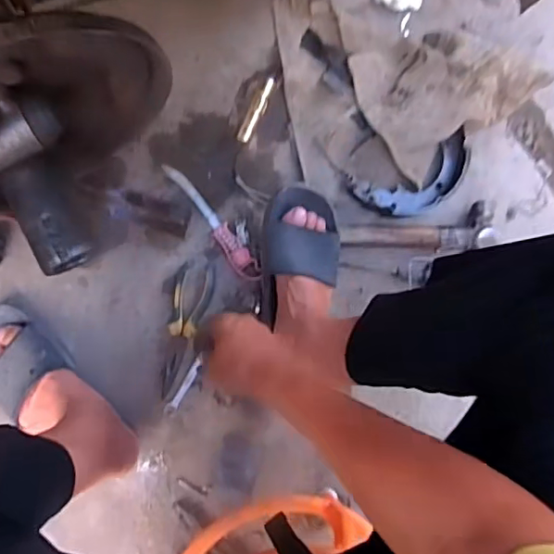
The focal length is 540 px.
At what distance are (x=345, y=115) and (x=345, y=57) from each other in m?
0.090

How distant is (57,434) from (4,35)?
0.490 meters

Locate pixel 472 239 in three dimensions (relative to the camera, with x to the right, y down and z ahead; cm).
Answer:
(28.0, -6.0, 82.8)

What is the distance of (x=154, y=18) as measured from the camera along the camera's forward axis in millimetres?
761

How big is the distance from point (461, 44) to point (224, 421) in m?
0.642

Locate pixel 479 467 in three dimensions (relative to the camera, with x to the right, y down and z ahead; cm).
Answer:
(12.9, 12.2, 38.5)

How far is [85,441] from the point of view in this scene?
0.630 meters

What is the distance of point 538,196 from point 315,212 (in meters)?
0.387

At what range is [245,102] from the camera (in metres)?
0.792

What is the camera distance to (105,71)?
33.4 centimetres

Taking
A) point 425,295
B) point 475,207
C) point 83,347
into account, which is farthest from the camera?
point 475,207

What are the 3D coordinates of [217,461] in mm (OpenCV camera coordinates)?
(-88, 253, 772)

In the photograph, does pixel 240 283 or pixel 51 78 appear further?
pixel 240 283

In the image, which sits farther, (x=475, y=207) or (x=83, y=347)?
(x=475, y=207)

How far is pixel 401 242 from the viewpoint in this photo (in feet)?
2.689

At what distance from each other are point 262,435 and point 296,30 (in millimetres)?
604

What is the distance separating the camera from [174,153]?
0.763m

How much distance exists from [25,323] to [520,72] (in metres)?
0.797

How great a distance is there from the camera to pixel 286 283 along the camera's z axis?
72.3cm

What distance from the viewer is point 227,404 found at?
777 millimetres

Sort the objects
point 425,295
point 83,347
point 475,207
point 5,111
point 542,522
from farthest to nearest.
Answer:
1. point 475,207
2. point 83,347
3. point 425,295
4. point 542,522
5. point 5,111

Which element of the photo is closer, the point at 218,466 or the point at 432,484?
the point at 432,484

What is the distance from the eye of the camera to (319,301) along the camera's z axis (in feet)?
2.377
